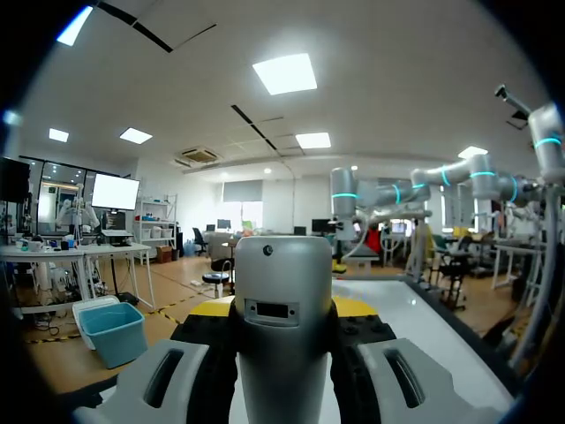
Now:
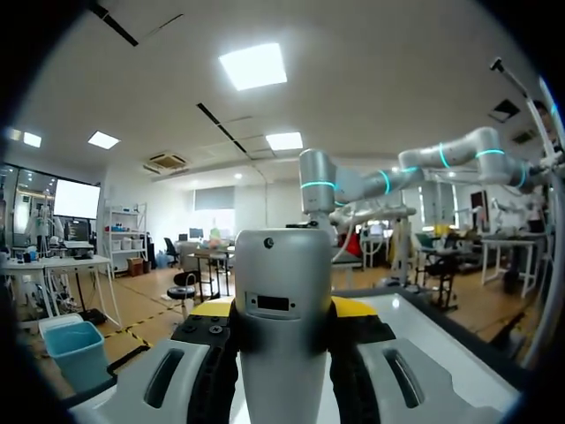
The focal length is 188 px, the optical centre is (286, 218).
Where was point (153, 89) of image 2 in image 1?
[188, 91]
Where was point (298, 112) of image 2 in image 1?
[327, 115]
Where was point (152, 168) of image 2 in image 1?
[183, 161]
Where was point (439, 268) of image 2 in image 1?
[451, 269]
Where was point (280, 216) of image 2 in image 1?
[306, 210]
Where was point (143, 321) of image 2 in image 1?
[175, 303]
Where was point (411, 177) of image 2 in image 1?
[419, 192]
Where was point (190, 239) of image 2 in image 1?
[217, 230]
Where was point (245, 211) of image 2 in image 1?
[273, 204]
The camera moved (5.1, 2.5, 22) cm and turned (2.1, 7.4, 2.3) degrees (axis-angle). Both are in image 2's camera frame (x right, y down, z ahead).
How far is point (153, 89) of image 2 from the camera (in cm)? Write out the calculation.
In image 1: (188, 91)
Lens distortion: too large to triangulate
Estimated depth ≈ 136.8 cm
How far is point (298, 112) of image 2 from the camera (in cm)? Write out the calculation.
In image 1: (327, 115)
Lens distortion: too large to triangulate
Estimated depth ≈ 235.7 cm
